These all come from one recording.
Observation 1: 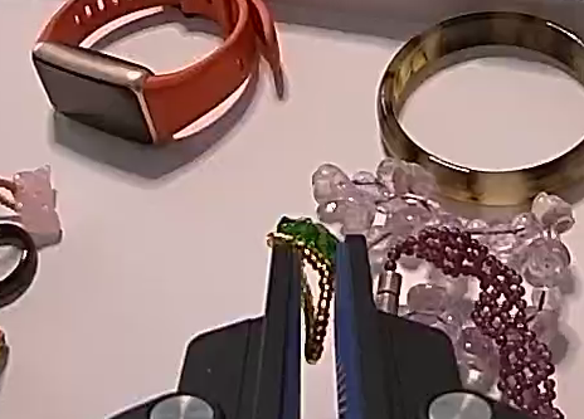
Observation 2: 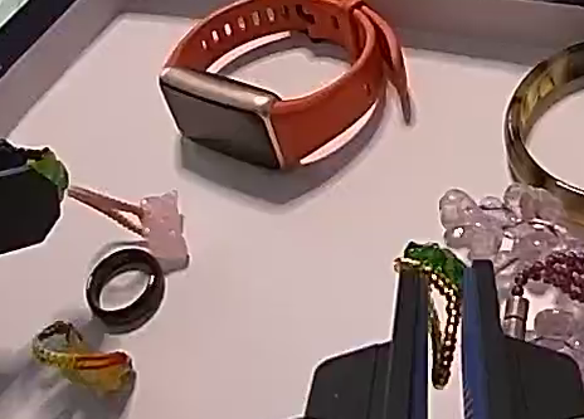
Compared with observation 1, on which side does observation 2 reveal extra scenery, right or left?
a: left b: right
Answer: a
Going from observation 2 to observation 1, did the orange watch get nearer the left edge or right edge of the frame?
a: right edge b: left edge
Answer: b
